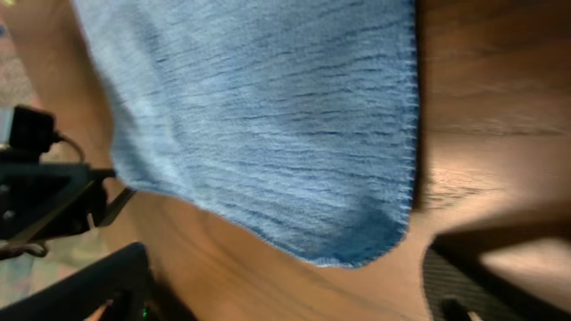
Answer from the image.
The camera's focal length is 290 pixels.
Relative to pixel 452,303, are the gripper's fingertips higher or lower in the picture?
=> higher
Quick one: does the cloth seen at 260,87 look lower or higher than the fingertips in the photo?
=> higher
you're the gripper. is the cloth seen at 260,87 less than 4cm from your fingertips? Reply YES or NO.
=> NO
